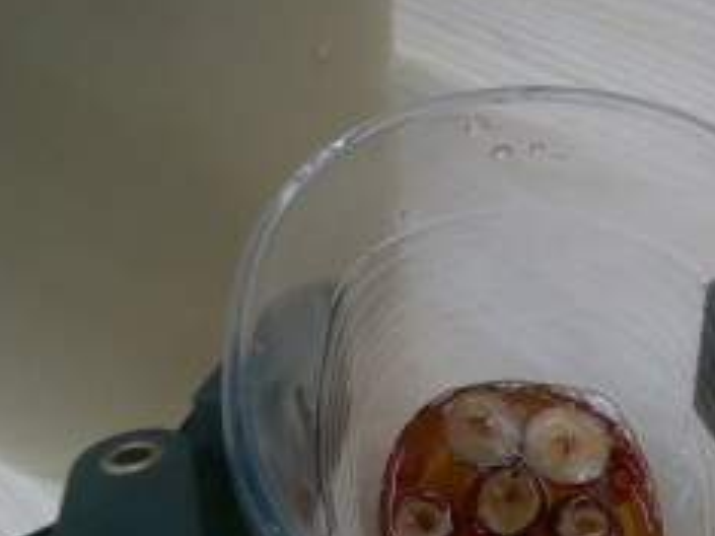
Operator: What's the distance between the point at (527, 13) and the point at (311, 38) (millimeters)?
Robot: 175
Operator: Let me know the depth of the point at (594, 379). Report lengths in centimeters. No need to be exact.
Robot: 15
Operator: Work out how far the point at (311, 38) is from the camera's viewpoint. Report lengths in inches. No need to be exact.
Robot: 4
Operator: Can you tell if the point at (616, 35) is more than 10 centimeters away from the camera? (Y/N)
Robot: Y.
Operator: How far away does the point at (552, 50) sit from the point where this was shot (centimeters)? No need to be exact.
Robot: 24
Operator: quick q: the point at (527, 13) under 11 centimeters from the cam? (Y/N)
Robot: N.
